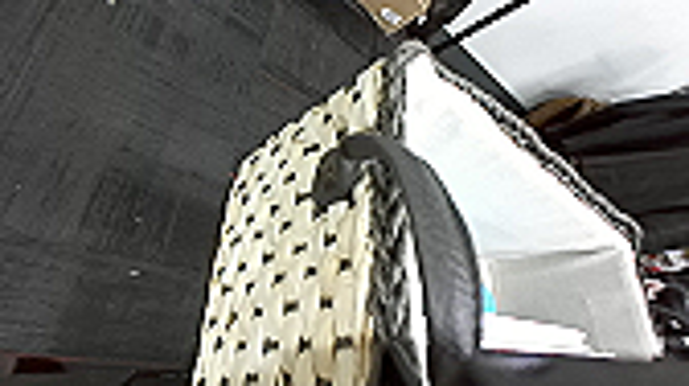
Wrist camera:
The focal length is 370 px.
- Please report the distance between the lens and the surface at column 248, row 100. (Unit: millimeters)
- 988mm.
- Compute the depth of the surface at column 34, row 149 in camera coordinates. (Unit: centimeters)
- 67.1cm.
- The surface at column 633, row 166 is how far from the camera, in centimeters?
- 130.3cm.
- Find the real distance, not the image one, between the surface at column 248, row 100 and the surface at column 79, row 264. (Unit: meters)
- 0.551m.
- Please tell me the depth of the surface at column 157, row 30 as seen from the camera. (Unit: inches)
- 33.8in.
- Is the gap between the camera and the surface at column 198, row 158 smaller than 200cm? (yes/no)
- Yes.
